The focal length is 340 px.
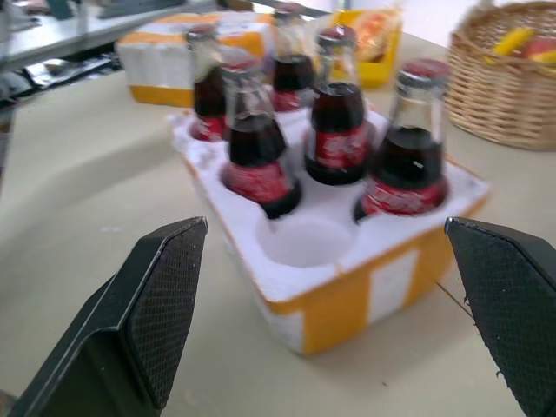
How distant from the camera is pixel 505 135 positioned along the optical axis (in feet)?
1.31

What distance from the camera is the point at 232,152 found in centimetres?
25.2

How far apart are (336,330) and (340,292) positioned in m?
0.05

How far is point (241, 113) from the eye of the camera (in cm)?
23.3

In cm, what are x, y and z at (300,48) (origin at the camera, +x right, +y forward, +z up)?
(2.4, 32.2, 15.1)

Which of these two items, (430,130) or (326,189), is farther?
(326,189)

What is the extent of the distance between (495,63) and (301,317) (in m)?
0.36

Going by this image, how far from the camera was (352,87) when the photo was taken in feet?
0.83

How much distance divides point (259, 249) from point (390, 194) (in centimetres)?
9.0

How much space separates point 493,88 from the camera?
0.38 m

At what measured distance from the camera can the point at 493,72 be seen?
0.37m

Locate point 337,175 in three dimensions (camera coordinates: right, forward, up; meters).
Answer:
(0.052, 0.282, 0.026)

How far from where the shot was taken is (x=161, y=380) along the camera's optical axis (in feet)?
0.22

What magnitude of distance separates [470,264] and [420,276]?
166mm

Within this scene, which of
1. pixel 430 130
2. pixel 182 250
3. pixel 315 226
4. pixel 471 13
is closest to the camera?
pixel 182 250

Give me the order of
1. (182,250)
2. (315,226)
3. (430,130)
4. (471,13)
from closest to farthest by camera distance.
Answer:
(182,250) < (430,130) < (315,226) < (471,13)

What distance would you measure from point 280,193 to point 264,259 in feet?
0.23

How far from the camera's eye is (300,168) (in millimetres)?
302

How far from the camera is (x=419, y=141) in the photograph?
0.20 m

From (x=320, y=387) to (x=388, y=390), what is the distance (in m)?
0.05

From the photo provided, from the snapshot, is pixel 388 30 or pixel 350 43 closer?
pixel 350 43

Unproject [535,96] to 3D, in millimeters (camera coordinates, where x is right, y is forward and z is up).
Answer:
(280, 364, 119)

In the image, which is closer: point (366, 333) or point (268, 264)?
point (268, 264)
